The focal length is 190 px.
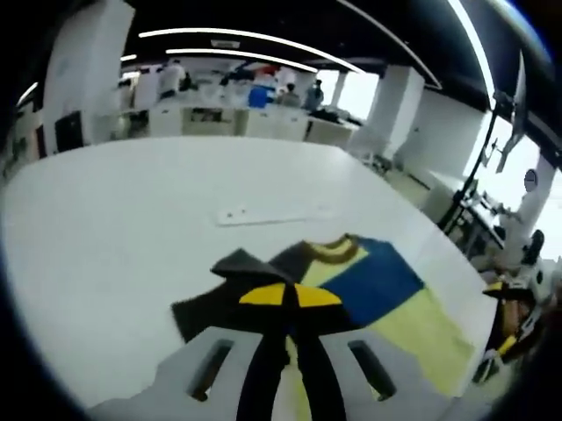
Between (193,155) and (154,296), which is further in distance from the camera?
(193,155)

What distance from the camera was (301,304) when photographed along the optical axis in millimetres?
84

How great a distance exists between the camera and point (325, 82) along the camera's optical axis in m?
5.30

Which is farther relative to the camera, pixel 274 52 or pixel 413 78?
pixel 274 52

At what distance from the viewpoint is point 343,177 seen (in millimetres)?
685

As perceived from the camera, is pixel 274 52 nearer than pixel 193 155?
No

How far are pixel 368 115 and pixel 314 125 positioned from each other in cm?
204.1

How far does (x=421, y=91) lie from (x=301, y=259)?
5039 mm

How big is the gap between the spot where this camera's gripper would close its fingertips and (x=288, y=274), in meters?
0.17

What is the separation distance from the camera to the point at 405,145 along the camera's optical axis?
12.632ft

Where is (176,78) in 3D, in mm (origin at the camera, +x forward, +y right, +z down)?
(2712, -2363, -2690)

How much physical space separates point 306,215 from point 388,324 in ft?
0.95

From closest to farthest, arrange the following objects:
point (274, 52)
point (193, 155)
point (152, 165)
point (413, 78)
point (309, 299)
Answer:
point (309, 299) < point (152, 165) < point (193, 155) < point (413, 78) < point (274, 52)

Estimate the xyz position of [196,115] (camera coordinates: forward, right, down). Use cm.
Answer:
(367.2, -218.0, -215.3)

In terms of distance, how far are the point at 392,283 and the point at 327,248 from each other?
148mm

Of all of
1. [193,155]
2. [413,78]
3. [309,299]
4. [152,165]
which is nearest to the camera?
[309,299]

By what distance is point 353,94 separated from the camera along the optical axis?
15.557ft

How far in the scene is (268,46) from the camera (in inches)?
171.90

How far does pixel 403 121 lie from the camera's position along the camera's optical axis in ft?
10.97

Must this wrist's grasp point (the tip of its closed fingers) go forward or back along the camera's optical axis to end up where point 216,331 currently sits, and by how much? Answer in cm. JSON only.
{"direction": "back", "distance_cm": 6.7}

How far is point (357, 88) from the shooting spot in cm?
455.0

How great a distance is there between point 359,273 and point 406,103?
4.44m

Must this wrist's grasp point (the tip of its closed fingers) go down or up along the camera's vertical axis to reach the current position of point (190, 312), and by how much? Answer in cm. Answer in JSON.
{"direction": "down", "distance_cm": 8.7}

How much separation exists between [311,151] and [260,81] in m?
5.67

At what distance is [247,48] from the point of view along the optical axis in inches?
171.73

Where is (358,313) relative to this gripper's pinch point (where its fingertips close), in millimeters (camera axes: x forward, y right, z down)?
(113, 110, 114)

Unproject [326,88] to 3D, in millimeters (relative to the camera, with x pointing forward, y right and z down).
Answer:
(5334, 1285, -3994)
